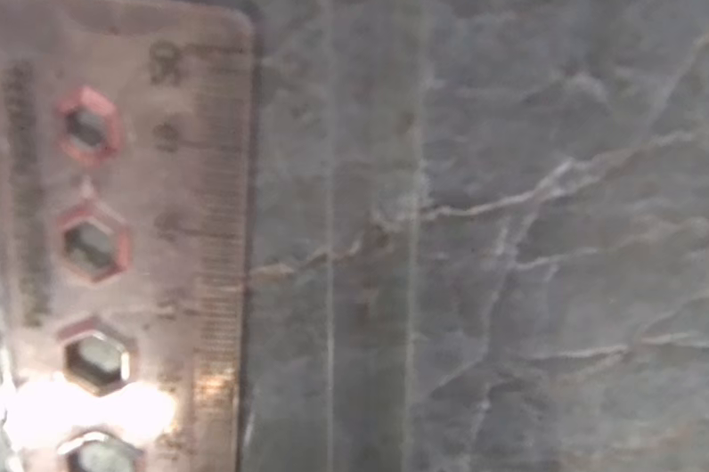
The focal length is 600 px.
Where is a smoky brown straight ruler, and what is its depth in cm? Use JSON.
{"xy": [114, 79], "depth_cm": 7.2}
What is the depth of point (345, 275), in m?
0.083
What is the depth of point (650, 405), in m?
0.091
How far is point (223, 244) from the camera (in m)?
0.080
